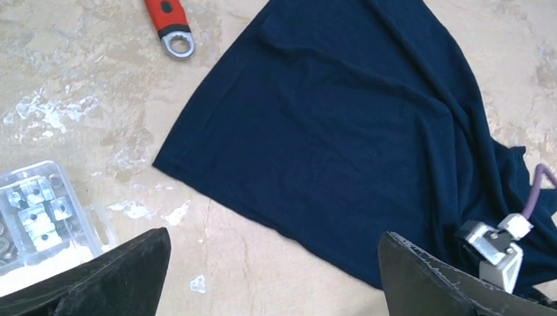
Input: I want to know how far point <49, 156> is from the camera. Reply in plain English.
Output: Point <49, 156> lies at roughly 35.3 cm from the camera.
Input: I want to know how far point <184, 60> is from the camera. Reply in plain English.
Output: Point <184, 60> lies at roughly 41.5 cm from the camera.
Input: I want to know how far point <145, 0> is from the camera. Reply in plain English.
Output: Point <145, 0> lies at roughly 40.6 cm from the camera.
Input: I want to know how far point <315, 41> is from the camera. Reply in plain English.
Output: Point <315, 41> lies at roughly 47.4 cm from the camera.
Input: I want to know how far point <419, 113> is from the camera. Reply in plain English.
Output: Point <419, 113> lies at roughly 49.9 cm from the camera.
Input: I want to know how far point <507, 36> is from the camera. Reply in plain English.
Output: Point <507, 36> lies at roughly 61.6 cm from the camera.
Input: Estimate the true distance between point <315, 41> and point <249, 250>. Reply in plain English.
Output: The estimated distance from point <249, 250> to point <315, 41> is 26.3 cm.
Input: Give me the range from the camera to point <249, 250>. Reply in plain English.
Output: Point <249, 250> is at a depth of 39.3 cm.
